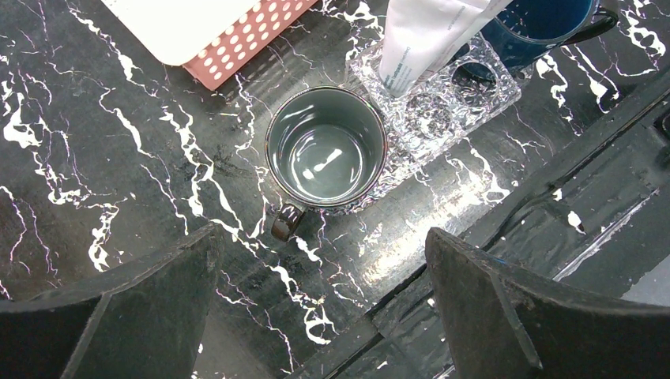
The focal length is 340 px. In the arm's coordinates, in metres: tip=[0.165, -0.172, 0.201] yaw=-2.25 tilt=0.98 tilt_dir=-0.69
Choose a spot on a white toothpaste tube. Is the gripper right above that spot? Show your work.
White toothpaste tube: pixel (431, 25)
Spot straight below the gripper: (321, 230)
Error right in the picture ≈ 0.062 m
Error up in the picture ≈ 0.119 m
Picture right, in the arm's axes = (cos(yaw), sin(yaw)) = (cos(-2.25), sin(-2.25)) = (-0.628, -0.778)
Picture up, in the arm's axes = (-sin(yaw), cos(yaw)) = (0.778, -0.628)
Move = error right × picture right + error up × picture up = 0.062 × (-0.628, -0.778) + 0.119 × (0.778, -0.628) = (0.054, -0.123) m
Target = tip + move = (0.165, -0.172) + (0.054, -0.123) = (0.219, -0.295) m
Distance to move = √(0.054² + (-0.123)²) = 0.134 m
Lined up (within 0.02 m)? 0.134 ≥ 0.02, so no
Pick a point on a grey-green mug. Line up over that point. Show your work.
Grey-green mug: pixel (326, 134)
Spot straight below the gripper: (321, 230)
Error right in the picture ≈ 0.005 m
Error up in the picture ≈ 0.091 m
Picture right, in the arm's axes = (cos(yaw), sin(yaw)) = (cos(-2.25), sin(-2.25)) = (-0.628, -0.778)
Picture up, in the arm's axes = (-sin(yaw), cos(yaw)) = (0.778, -0.628)
Move = error right × picture right + error up × picture up = 0.005 × (-0.628, -0.778) + 0.091 × (0.778, -0.628) = (0.068, -0.061) m
Target = tip + move = (0.165, -0.172) + (0.068, -0.061) = (0.233, -0.233) m
Distance to move = √(0.068² + (-0.061)²) = 0.091 m
Lined up before moving (within 0.02 m)? 0.091 ≥ 0.02, so no
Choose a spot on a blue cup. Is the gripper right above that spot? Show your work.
Blue cup: pixel (538, 25)
Spot straight below the gripper: (321, 230)
Error right in the picture ≈ 0.209 m
Error up in the picture ≈ 0.197 m
Picture right, in the arm's axes = (cos(yaw), sin(yaw)) = (cos(-2.25), sin(-2.25)) = (-0.628, -0.778)
Picture up, in the arm's axes = (-sin(yaw), cos(yaw)) = (0.778, -0.628)
Move = error right × picture right + error up × picture up = 0.209 × (-0.628, -0.778) + 0.197 × (0.778, -0.628) = (0.022, -0.286) m
Target = tip + move = (0.165, -0.172) + (0.022, -0.286) = (0.187, -0.458) m
Distance to move = √(0.022² + (-0.286)²) = 0.287 m
Lined up (within 0.02 m)? 0.287 ≥ 0.02, so no
